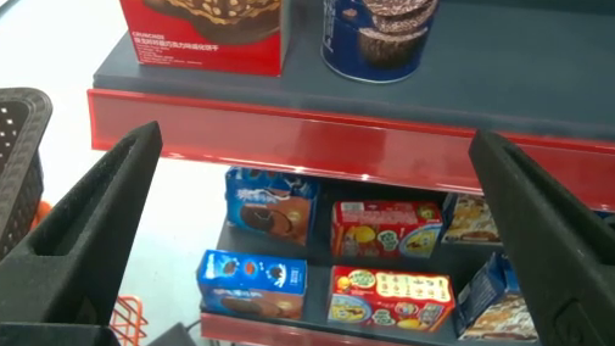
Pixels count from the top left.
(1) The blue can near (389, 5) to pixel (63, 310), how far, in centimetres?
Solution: 19.8 cm.
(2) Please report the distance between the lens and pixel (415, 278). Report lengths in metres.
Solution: 0.496 m.
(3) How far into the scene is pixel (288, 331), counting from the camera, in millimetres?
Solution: 526 mm.
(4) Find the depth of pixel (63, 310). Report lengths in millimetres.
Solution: 69 mm.
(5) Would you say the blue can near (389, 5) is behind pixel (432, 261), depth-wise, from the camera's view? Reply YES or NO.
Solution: NO.
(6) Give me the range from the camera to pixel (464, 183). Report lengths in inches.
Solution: 9.7 in.
